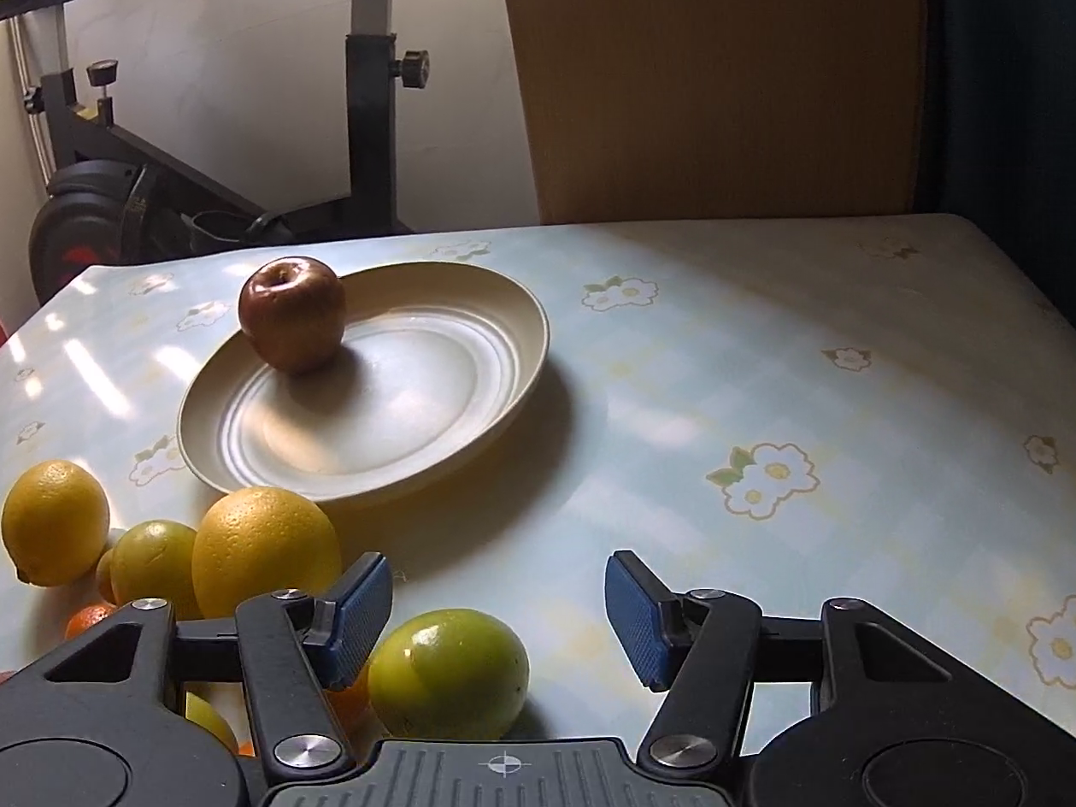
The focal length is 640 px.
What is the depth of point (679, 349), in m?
0.324
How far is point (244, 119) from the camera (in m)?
1.087
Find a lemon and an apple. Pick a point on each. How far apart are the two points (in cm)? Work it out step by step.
Lemon: pixel (54, 521), depth ~ 24.2 cm
Apple: pixel (292, 313), depth ~ 32.4 cm
Offset in the image plane ~ 14.2 cm
Depth offset = 32.4 - 24.2 = 8.2 cm
Straight-line distance = sqrt(offset in the image plane**2 + depth offset**2) = sqrt(14.2**2 + 8.2**2) = 16.4 cm
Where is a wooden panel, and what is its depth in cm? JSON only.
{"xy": [714, 21], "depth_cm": 37.5}
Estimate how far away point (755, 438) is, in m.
0.266
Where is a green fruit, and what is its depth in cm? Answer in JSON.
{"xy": [447, 672], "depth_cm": 16.5}
